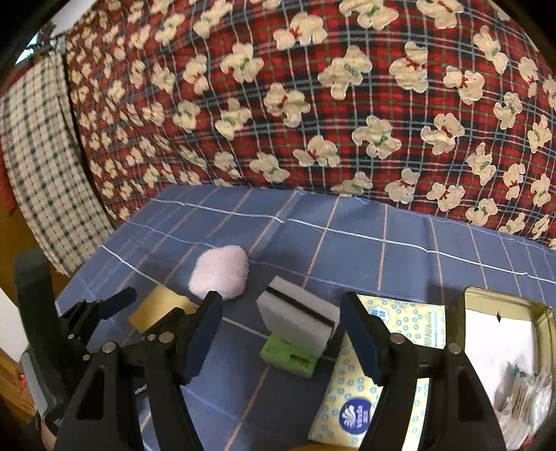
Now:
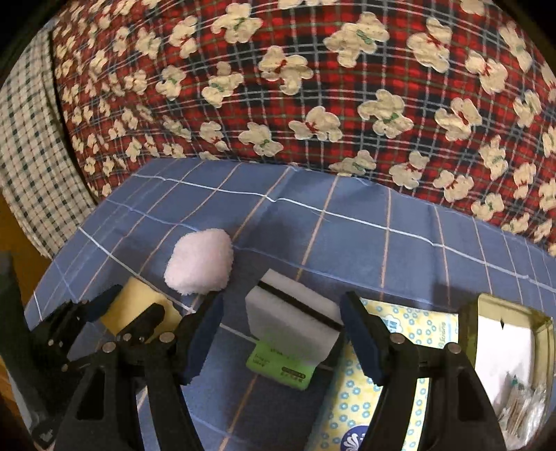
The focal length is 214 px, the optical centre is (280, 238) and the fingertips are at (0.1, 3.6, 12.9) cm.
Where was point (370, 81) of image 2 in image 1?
[360, 109]
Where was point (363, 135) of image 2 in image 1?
[358, 159]
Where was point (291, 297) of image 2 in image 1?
[295, 300]
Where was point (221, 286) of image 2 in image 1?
[239, 292]
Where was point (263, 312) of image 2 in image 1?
[273, 313]
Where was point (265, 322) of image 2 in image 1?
[273, 320]
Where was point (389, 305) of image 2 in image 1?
[379, 298]
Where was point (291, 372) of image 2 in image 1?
[298, 358]
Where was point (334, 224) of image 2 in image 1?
[336, 239]
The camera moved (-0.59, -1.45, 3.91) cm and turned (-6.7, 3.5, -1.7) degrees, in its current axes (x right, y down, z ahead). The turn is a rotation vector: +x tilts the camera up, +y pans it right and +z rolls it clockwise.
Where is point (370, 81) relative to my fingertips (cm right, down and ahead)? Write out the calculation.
Same point in image 1: (360, 109)
Lens distortion: too large to triangulate
Estimated depth ~ 19.2 cm
Right of the camera ~ 11.1 cm
Down from the camera ~ -19.5 cm
Offset = (right, down, depth) - fingertips = (11.1, -19.5, 19.2) - (0.1, 3.6, 12.9) = (11.0, -23.1, 6.3) cm
Between the fingers? no
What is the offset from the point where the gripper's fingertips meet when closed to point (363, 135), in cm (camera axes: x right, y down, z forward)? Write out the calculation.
Same point in image 1: (358, 159)
Lens distortion: too large to triangulate
Estimated depth ~ 26.0 cm
Right of the camera ~ 11.7 cm
Down from the camera ~ -14.6 cm
Offset = (right, down, depth) - fingertips = (11.7, -14.6, 26.0) - (0.1, 3.6, 12.9) = (11.6, -18.2, 13.1) cm
Between the fingers? no
